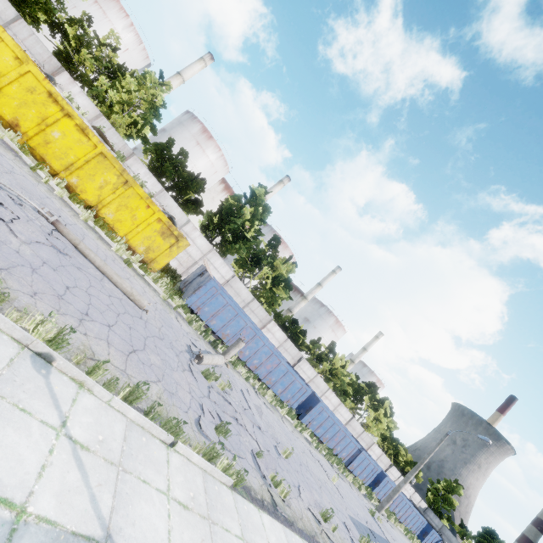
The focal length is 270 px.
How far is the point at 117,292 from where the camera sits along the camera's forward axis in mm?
8695

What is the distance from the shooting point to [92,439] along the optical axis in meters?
3.85

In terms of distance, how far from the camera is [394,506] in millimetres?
27484

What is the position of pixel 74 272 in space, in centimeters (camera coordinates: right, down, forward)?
(-517, 3, 712)

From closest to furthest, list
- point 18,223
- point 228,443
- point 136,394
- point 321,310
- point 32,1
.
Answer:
1. point 136,394
2. point 18,223
3. point 228,443
4. point 32,1
5. point 321,310

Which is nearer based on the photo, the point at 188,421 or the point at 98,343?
the point at 98,343

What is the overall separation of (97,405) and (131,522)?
68.0 inches

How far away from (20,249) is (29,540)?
540 cm

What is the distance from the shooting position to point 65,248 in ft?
24.9

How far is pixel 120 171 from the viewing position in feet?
42.1

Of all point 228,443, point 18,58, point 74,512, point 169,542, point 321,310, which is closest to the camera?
point 74,512

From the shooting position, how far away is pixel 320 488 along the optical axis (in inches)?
483

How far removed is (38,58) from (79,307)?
19.5 m

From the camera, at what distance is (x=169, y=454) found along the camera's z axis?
16.5ft

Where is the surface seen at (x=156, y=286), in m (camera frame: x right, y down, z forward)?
(-5.53, 0.71, 13.06)

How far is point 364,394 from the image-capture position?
42.0 m

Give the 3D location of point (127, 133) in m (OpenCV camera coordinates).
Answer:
(-10.58, -10.14, 19.97)

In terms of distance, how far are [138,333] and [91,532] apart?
17.2ft

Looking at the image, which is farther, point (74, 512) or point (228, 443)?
point (228, 443)

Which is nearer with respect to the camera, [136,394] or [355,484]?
[136,394]

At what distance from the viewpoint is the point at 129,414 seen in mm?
4797

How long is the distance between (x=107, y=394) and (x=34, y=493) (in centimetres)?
183

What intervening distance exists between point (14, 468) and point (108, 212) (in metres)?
12.5
